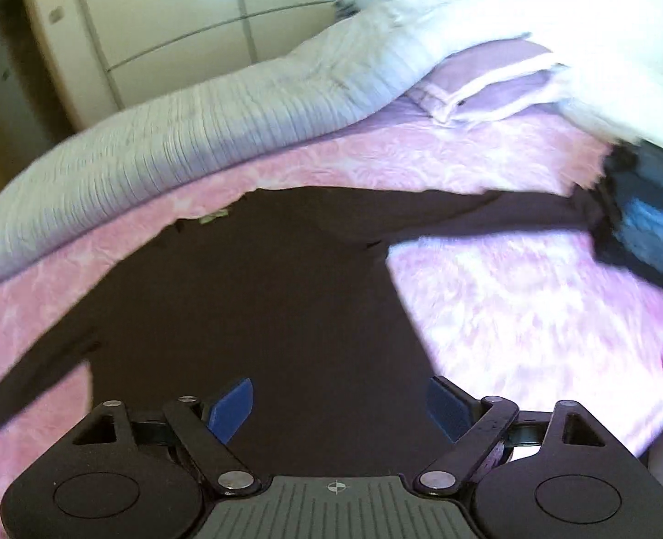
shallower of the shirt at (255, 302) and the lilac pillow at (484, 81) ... the shirt
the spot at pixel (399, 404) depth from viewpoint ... 34 cm
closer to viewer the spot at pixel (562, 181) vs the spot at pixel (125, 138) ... the spot at pixel (562, 181)
